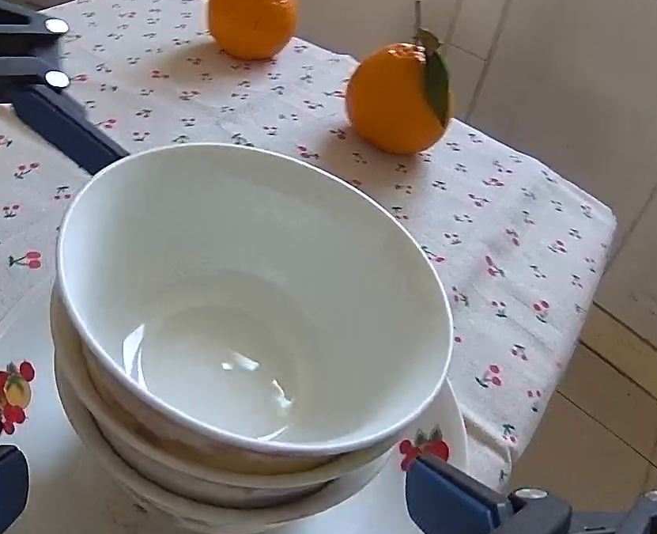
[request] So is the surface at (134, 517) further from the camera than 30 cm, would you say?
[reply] No
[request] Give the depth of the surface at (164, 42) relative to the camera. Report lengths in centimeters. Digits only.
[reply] 49.9
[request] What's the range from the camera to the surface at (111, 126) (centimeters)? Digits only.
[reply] 38.3
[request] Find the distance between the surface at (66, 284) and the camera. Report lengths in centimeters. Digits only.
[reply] 12.1
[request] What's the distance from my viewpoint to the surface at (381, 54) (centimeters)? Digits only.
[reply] 40.7
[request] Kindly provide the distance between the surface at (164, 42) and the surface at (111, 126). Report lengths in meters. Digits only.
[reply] 0.159
